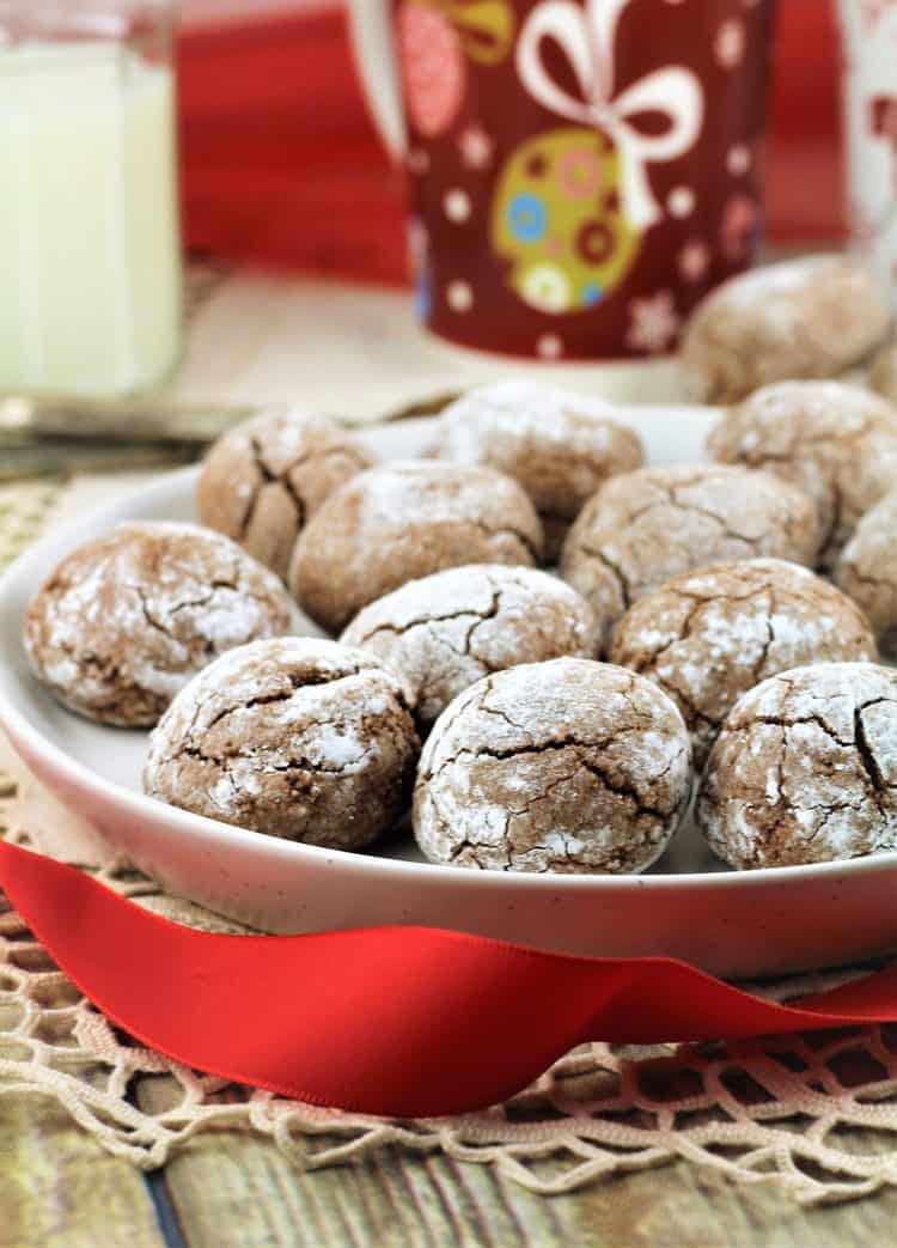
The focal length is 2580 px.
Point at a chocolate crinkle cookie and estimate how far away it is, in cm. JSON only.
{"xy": [554, 772], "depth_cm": 38.6}
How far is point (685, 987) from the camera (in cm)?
36.3
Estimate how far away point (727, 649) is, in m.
0.431
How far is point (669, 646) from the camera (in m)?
0.434
